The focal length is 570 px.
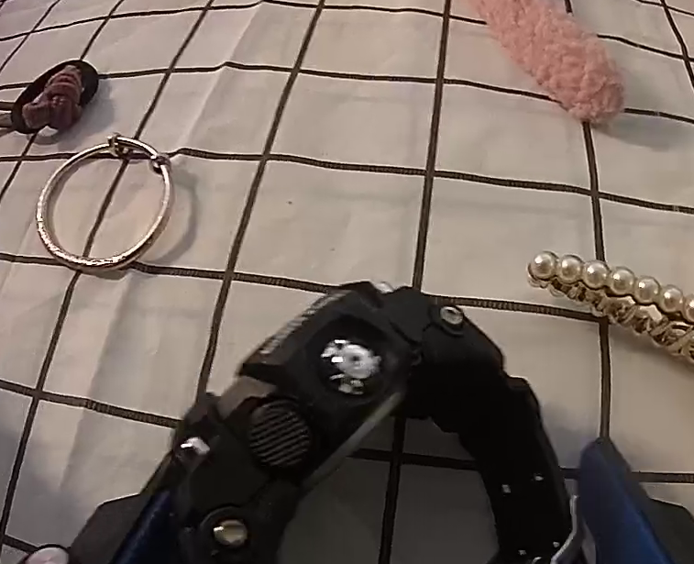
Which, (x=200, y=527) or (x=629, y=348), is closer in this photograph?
(x=200, y=527)

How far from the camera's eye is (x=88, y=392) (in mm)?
130

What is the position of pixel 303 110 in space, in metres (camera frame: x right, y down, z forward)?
(-0.014, -0.053, 0.171)

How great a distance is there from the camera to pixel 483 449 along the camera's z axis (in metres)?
0.099

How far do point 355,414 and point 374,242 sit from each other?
71mm

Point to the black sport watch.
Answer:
(317,423)

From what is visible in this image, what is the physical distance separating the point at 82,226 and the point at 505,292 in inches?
4.79

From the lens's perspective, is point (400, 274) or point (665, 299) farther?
point (400, 274)

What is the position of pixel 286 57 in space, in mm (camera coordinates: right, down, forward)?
(-22, -78, 184)

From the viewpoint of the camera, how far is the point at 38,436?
125 mm

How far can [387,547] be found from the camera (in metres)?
0.109

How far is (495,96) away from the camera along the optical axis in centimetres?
16.9

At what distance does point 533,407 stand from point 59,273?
0.430 ft

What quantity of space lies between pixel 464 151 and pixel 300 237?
2.12 inches

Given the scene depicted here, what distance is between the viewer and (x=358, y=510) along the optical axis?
0.114m

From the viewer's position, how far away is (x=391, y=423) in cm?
12.2

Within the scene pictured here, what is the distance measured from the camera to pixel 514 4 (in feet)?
0.538
